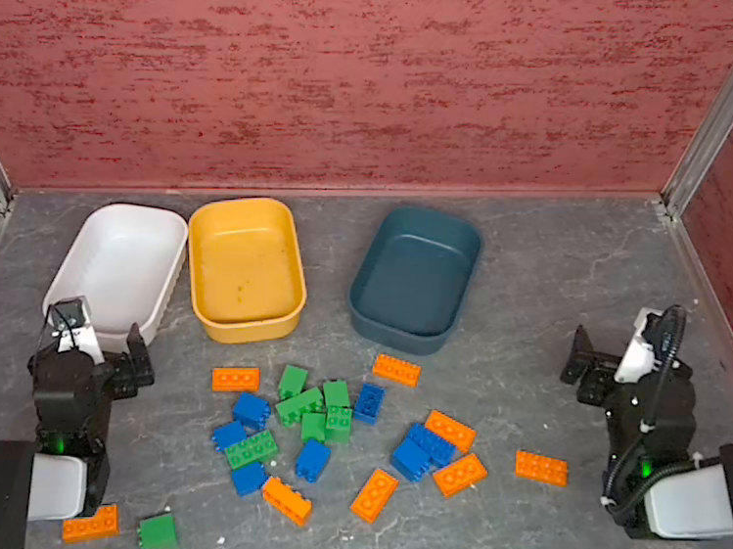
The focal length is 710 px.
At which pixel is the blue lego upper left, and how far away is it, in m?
(250, 409), 0.959 m
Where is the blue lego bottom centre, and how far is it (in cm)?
(311, 459), 93.1 cm
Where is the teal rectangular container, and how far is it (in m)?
(408, 285), 1.135 m
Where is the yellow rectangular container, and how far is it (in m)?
(246, 285), 1.106 m
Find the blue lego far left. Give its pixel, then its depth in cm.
(228, 434), 94.0 cm
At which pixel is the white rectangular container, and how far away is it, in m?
(123, 260), 1.149 m
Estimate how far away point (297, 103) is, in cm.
112.1
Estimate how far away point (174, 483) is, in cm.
91.1
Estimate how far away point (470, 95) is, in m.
1.110
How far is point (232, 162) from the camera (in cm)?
122.7
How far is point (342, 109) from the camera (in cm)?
112.6
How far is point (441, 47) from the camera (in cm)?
104.0
